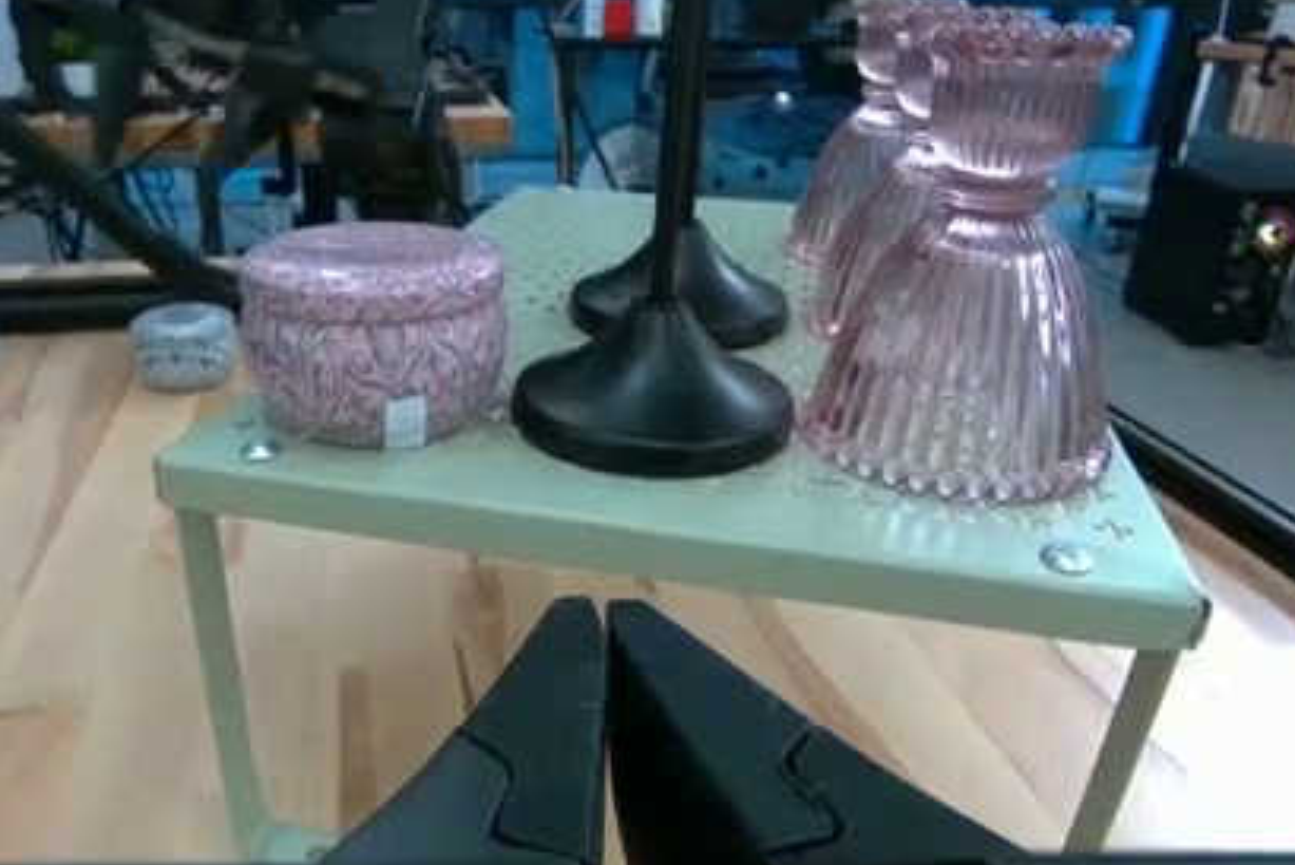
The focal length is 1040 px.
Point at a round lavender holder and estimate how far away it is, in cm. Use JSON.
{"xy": [378, 315], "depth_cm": 21.7}
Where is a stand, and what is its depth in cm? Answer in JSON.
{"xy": [644, 403], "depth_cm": 22.9}
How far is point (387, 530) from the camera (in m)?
0.224
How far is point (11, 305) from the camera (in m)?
0.720
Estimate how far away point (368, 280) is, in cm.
21.6
